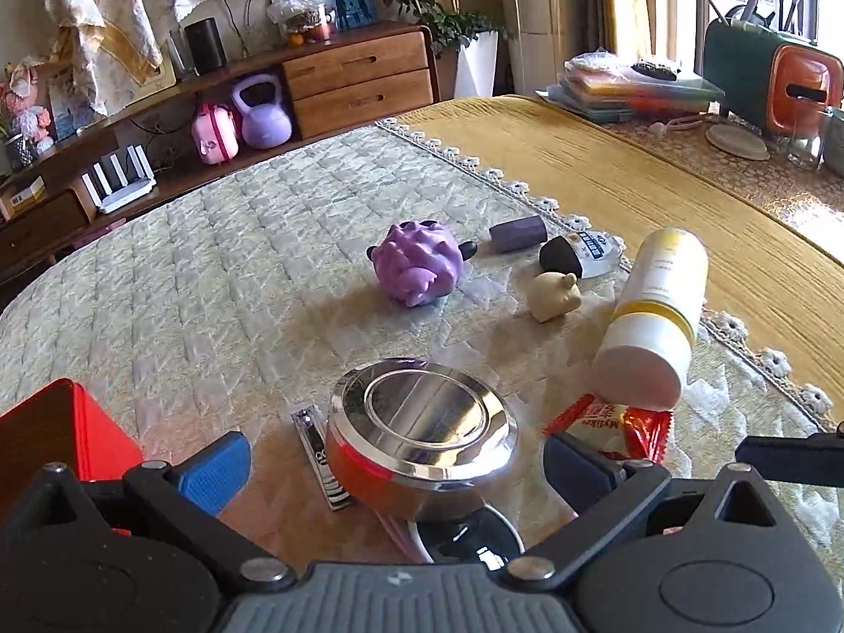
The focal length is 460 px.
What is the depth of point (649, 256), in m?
0.212
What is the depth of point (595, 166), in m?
0.379
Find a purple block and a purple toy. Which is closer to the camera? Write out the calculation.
Purple block: at (526, 232), depth: about 29.1 cm
Purple toy: at (418, 262), depth: about 24.6 cm
Depths: 24.6 < 29.1
Answer: purple toy
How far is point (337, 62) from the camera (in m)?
1.331
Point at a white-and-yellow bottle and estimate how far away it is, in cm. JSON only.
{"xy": [641, 361], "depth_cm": 17.0}
